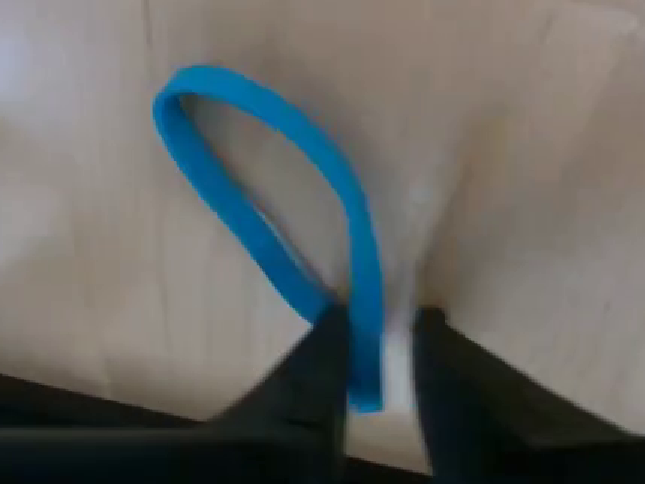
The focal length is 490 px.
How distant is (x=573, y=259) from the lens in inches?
3.25

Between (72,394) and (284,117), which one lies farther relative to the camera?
(72,394)

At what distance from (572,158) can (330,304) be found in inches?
2.03

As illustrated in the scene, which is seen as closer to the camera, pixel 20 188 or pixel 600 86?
pixel 600 86

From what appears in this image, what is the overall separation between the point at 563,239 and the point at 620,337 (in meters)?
0.03

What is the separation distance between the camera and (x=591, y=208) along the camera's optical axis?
0.250 ft

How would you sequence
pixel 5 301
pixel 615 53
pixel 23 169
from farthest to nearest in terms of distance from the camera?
pixel 5 301 → pixel 23 169 → pixel 615 53

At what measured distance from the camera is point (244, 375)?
4.59 inches

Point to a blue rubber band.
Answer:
(278, 197)

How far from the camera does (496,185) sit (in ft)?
0.25

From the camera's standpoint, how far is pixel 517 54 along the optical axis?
6.4 cm

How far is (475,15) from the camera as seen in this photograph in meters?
0.06

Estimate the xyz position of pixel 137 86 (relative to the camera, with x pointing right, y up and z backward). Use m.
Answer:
(-0.029, 0.024, -0.077)

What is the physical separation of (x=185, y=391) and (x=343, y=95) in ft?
0.29

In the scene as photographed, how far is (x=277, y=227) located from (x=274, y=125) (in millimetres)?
22

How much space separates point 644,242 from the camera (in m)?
0.08

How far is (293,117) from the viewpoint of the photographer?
0.236 feet

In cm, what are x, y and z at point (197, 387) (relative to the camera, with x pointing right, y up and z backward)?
(-3.1, -3.6, -12.2)
